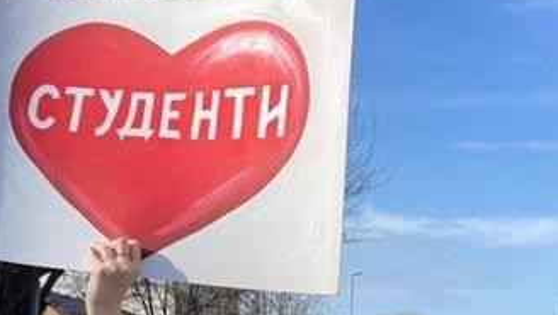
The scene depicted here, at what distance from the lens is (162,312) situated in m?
47.5

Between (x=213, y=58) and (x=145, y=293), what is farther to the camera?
(x=145, y=293)

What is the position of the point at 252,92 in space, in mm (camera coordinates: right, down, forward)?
(-72, -175, 3399)

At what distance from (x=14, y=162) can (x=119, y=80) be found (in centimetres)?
38

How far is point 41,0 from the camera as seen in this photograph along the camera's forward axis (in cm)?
379

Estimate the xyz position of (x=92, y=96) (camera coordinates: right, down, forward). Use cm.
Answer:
(-54, -18, 361)

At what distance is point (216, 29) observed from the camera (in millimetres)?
3540

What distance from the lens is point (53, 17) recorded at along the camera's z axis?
3763mm

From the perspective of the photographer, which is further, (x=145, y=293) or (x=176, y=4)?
(x=145, y=293)

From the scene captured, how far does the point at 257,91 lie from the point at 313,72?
0.16m

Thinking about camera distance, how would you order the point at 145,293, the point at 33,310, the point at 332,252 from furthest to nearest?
the point at 145,293 → the point at 33,310 → the point at 332,252

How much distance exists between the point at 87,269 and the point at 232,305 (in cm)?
4206

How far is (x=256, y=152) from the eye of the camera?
11.0 ft

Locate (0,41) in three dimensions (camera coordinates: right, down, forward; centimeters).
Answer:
(-83, -34, 370)

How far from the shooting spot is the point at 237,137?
3.38 meters

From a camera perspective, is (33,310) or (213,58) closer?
(213,58)

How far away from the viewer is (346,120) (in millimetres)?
3264

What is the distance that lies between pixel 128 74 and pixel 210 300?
39.6 meters

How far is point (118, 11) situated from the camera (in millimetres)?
3702

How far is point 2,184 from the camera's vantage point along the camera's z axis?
3511mm

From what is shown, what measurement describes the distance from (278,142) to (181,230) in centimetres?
36

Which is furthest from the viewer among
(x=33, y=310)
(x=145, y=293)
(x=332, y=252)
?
(x=145, y=293)

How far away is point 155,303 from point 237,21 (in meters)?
47.0
